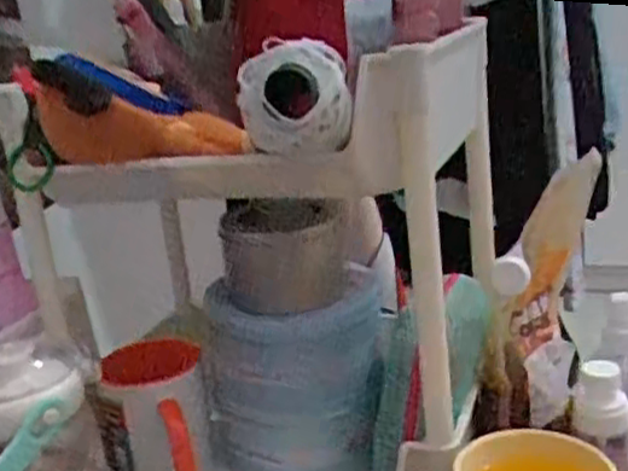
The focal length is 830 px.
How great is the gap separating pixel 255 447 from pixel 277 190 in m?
0.220

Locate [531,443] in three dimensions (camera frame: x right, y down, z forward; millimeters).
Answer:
(126, 120, 483)

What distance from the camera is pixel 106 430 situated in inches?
23.58

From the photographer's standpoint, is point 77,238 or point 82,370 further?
point 77,238

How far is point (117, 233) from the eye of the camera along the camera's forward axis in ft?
2.613

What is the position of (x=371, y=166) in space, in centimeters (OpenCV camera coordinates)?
(3.5, -4.2, 50.7)

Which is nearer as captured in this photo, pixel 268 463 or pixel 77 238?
pixel 268 463

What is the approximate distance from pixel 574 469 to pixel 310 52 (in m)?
0.279

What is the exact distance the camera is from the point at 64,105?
48.6 centimetres

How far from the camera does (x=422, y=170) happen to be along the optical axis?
19.55 inches

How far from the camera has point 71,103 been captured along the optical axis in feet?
1.590

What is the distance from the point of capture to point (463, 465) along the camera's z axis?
46.8cm

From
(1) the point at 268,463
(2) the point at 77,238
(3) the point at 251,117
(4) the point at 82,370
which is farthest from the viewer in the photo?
(2) the point at 77,238

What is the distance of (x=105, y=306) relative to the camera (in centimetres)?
89.4

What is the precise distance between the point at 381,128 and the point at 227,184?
9.7 centimetres

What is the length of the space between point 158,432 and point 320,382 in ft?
0.403

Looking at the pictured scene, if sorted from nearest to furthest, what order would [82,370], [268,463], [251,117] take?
[251,117] → [82,370] → [268,463]

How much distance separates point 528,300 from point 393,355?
110 millimetres

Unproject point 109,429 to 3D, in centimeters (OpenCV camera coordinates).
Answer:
(-14.9, 14.1, 59.9)

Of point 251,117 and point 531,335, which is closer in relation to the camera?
point 251,117

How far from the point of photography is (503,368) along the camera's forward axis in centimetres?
55.8

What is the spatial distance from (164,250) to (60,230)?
0.505 ft

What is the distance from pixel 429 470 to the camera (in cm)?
50.9
